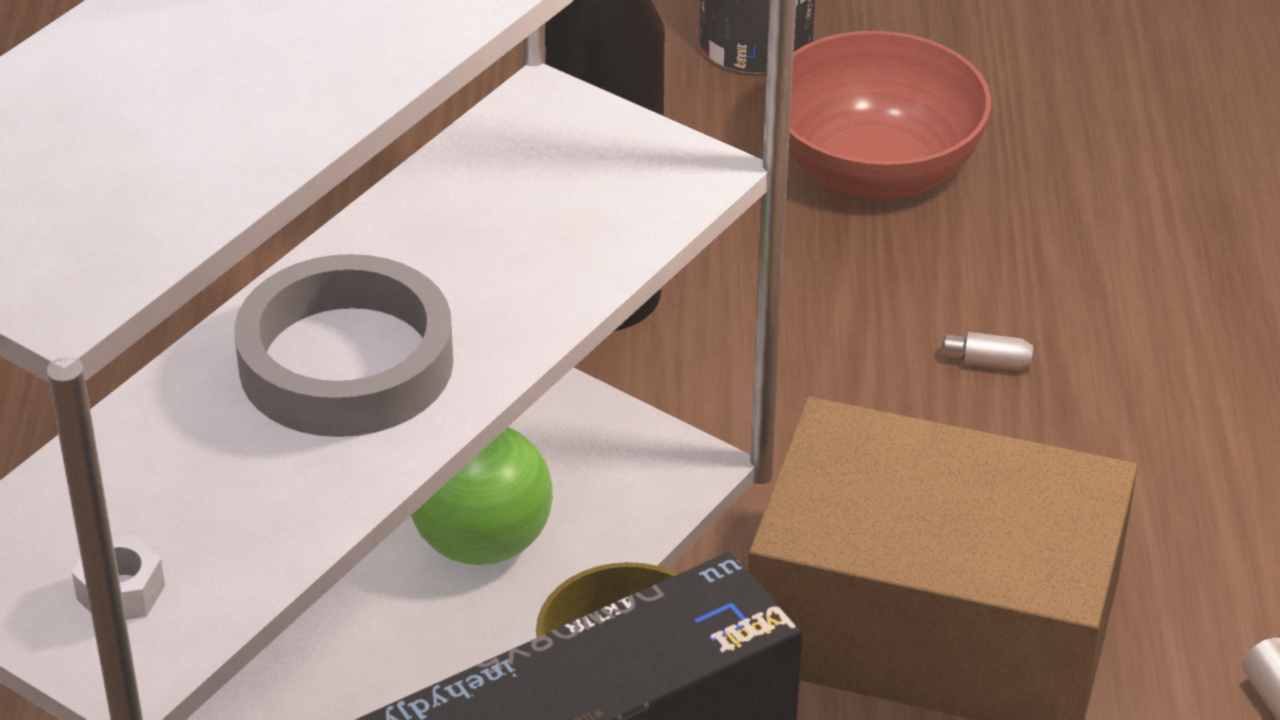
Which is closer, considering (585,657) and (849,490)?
(585,657)

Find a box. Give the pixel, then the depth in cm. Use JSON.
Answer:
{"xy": [944, 562], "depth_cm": 139.4}

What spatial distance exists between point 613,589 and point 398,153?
0.490 metres

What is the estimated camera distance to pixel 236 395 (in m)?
1.289

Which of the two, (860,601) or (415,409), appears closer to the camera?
(415,409)

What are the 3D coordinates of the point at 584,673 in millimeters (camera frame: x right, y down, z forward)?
(-21, 119, 1079)

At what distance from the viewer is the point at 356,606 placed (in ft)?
4.825

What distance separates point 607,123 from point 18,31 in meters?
0.584

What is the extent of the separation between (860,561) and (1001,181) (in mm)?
430

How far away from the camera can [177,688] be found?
3.804 ft

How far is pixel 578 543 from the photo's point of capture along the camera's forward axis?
1505 millimetres

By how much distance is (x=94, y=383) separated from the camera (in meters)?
1.613

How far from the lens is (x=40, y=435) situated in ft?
5.189

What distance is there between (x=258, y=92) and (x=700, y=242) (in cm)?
32.0

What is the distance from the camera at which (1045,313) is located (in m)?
1.662

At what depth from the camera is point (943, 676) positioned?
1.416 meters

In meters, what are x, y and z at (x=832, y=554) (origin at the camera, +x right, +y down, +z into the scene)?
(0.094, 0.095, 1.398)
